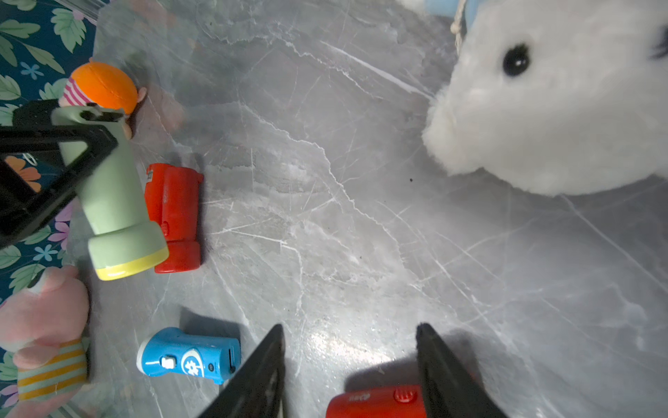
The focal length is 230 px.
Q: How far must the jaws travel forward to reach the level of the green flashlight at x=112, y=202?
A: 0.09 metres.
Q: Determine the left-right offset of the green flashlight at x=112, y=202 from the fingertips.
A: 0.18 metres to the left.
